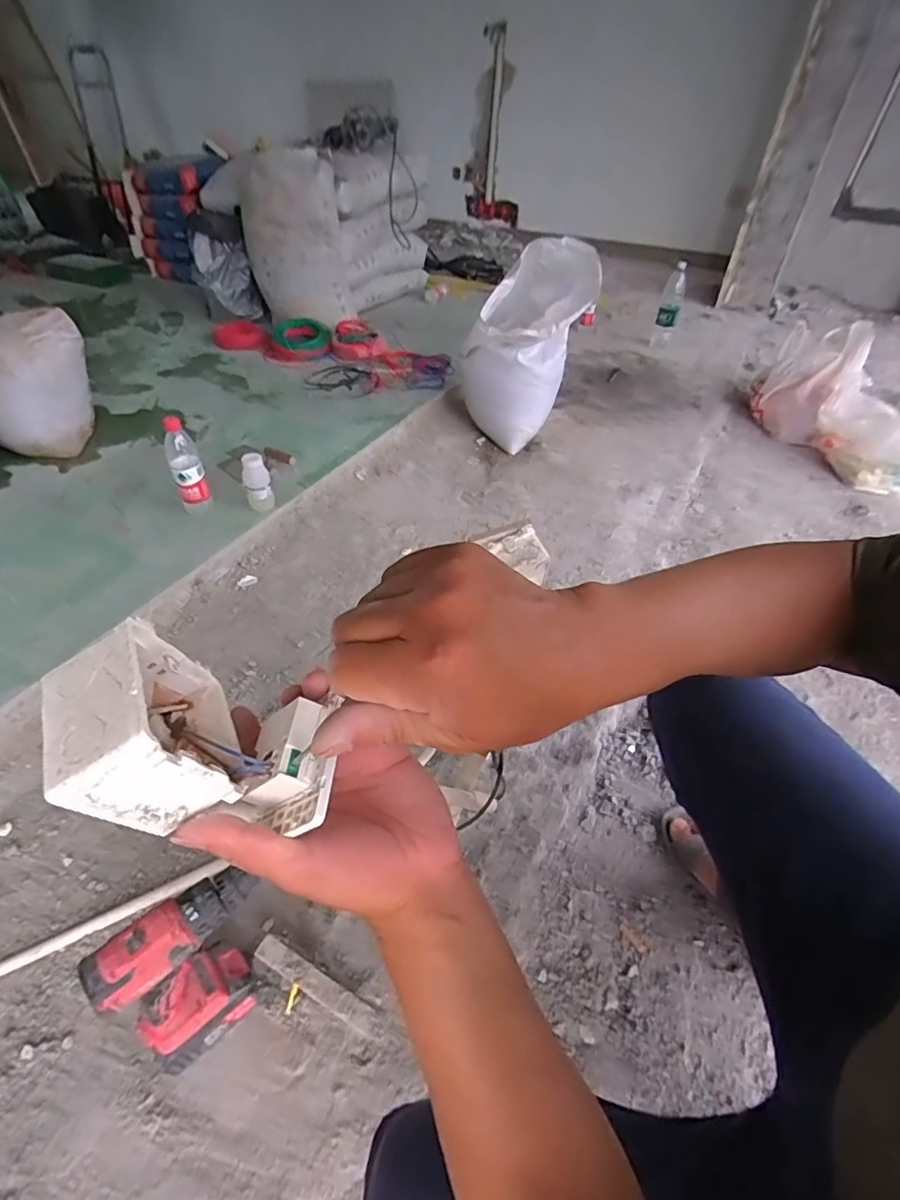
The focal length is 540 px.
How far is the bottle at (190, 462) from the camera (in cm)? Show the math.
Edges: (167, 415), (201, 507)
Real size ≈ 21.8 cm
Size in the image = √((201 − 167)² + (507 − 415)²) = 98 px
Distance from the camera = focal length × real size ÷ size in the image = 540 × 21.8 ÷ 98 = 120.1 cm
